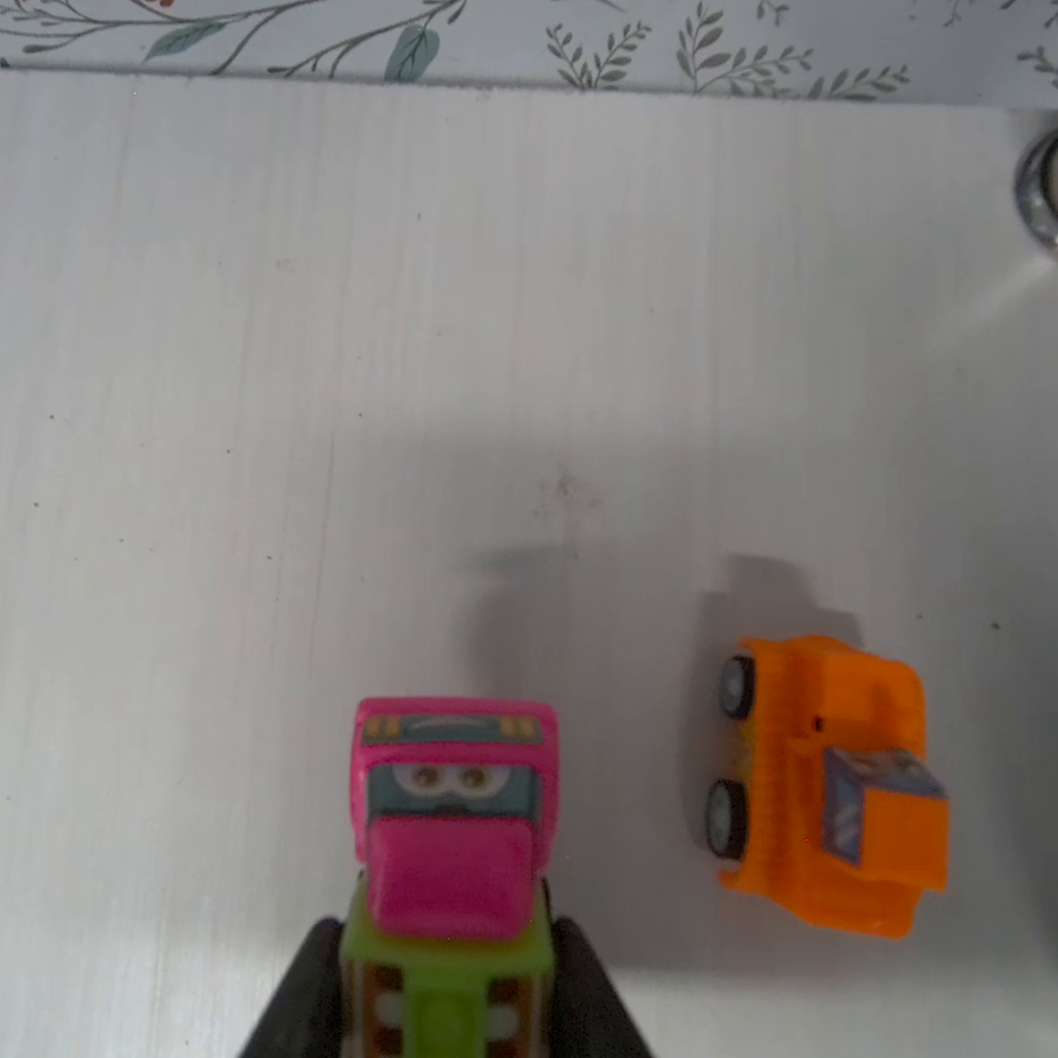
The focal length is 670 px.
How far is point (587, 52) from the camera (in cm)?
22.5
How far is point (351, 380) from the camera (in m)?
0.142
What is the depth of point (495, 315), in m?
0.143
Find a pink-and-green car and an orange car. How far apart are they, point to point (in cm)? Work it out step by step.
Pink-and-green car: at (453, 763), depth ≈ 8.3 cm
Orange car: at (832, 808), depth ≈ 10.1 cm
Gap in the image plane ≈ 5.9 cm
Depth gap = 10.1 - 8.3 = 1.8 cm
Total distance = √(gap in the image plane² + depth gap²) = √(5.9² + 1.8²) = 6.2 cm
